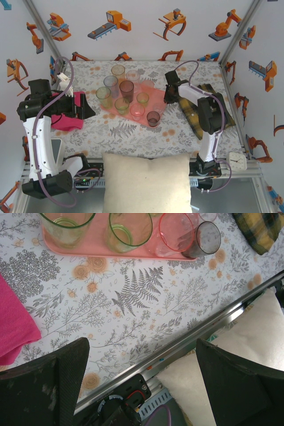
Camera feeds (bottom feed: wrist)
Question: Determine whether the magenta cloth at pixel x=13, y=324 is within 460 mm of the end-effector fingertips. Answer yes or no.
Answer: Yes.

